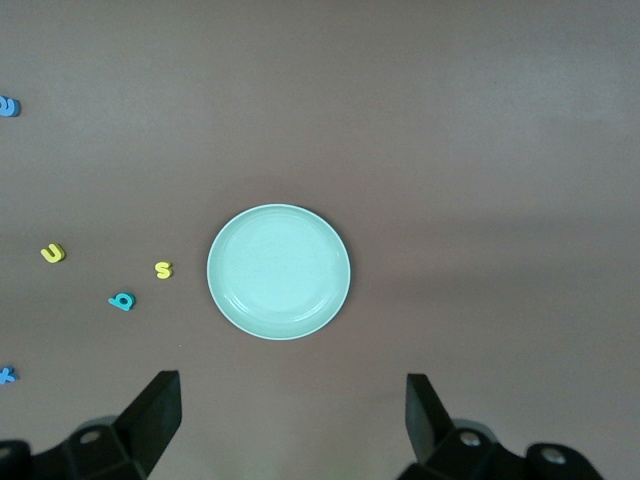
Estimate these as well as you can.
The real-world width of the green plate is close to 19.8 centimeters.
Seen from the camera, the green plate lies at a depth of 55.5 centimeters.
